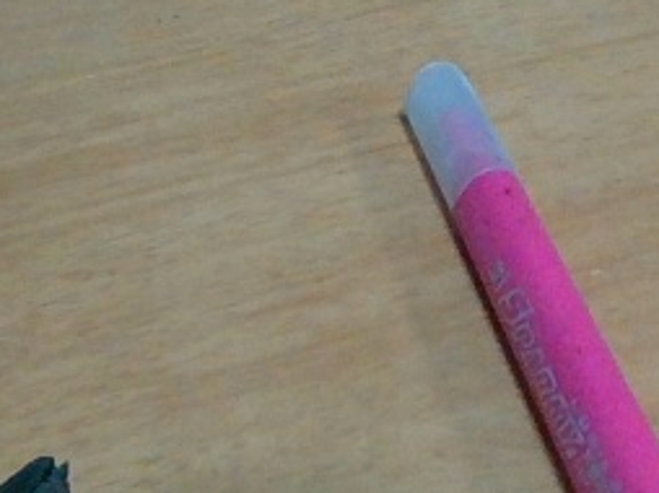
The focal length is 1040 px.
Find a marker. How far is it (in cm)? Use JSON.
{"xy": [577, 372], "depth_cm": 16.5}
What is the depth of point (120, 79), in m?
0.24
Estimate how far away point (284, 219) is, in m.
0.21
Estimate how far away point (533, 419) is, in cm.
17.5
